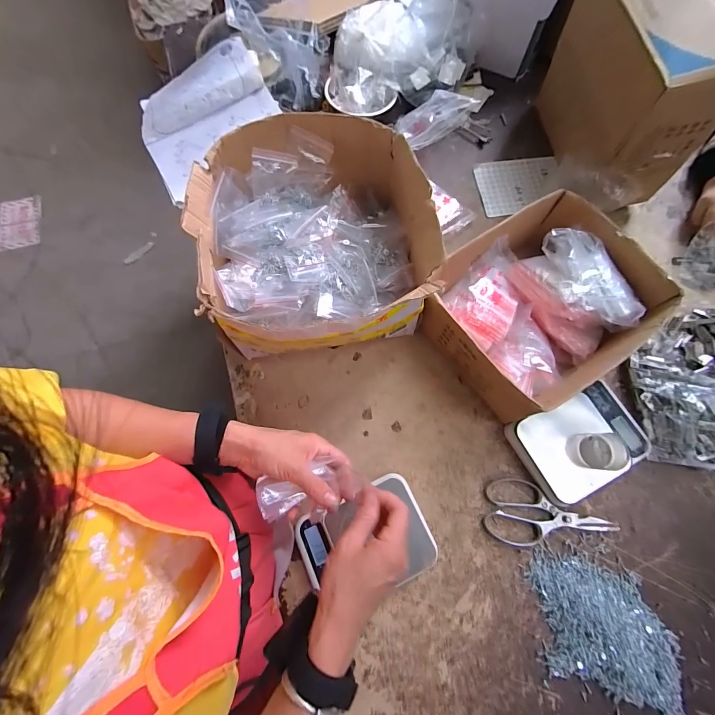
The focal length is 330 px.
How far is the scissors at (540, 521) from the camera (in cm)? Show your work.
Opposite edges: (498, 477), (609, 532)
Real span parallel to the image plane ≈ 19.5 cm
Span in the image = sqrt((609 - 498)^2 + (532 - 477)^2) = 124 px
Depth = focal length * real span / span in the image = 330 * 19.5 / 124 = 51.9 cm
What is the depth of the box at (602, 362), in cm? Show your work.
Opposite edges: (462, 379), (624, 233)
Real span parallel to the image plane ≈ 36.9 cm
Span in the image = sqrt((624 - 462)^2 + (379 - 233)^2) = 218 px
Depth = focal length * real span / span in the image = 330 * 36.9 / 218 = 55.9 cm
